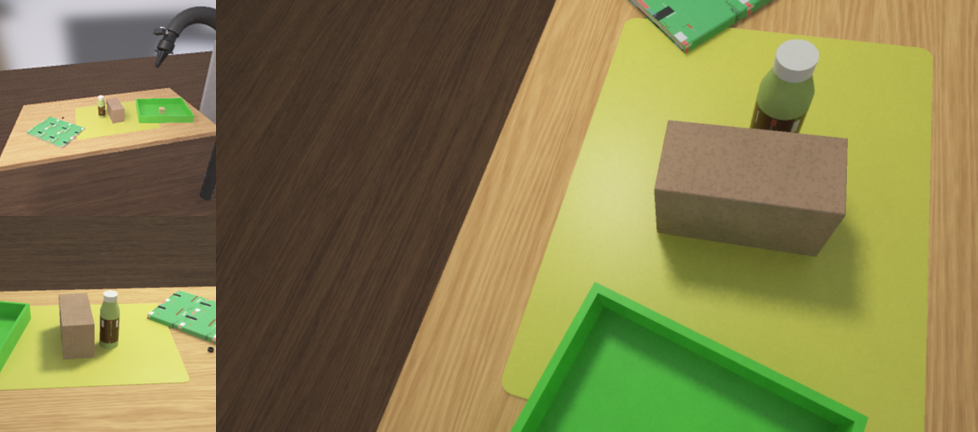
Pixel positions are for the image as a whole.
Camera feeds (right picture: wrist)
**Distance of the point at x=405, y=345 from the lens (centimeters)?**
I'd say 135.0 centimeters.

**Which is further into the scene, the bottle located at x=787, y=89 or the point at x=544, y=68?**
The point at x=544, y=68 is farther.

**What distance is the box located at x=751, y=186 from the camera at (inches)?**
I'd say 14.7 inches.

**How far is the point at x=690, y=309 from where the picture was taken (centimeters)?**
42.3 centimeters, roughly.

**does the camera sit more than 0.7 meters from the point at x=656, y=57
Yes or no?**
No

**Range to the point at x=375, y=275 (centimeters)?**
145.5 centimeters.

